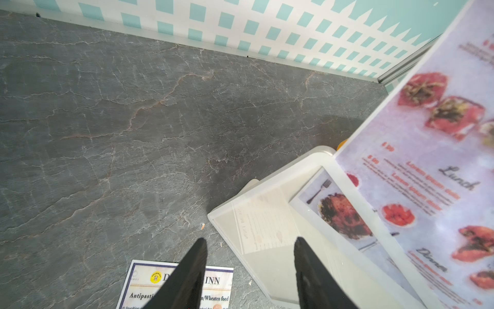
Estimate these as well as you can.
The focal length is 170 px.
tool tip to the white menu holder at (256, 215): 11 cm
